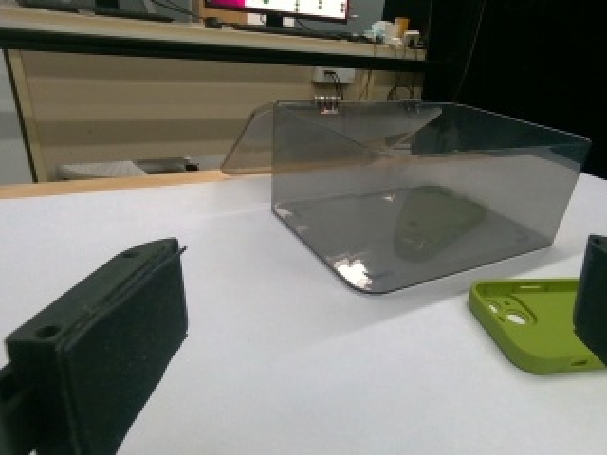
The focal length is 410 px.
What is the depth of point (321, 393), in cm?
19.9
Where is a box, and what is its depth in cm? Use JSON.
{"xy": [423, 186], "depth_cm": 25.4}
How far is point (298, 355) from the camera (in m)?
0.220
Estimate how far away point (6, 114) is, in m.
1.119
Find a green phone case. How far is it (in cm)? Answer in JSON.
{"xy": [520, 308], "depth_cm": 27.7}
